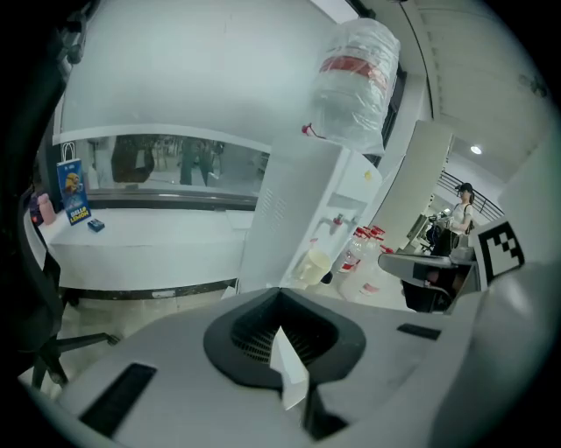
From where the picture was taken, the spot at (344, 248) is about 104.6 centimeters away.
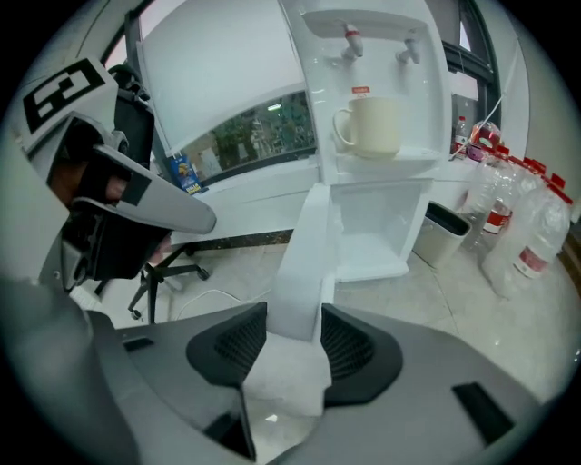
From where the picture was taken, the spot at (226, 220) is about 72.4 centimeters away.
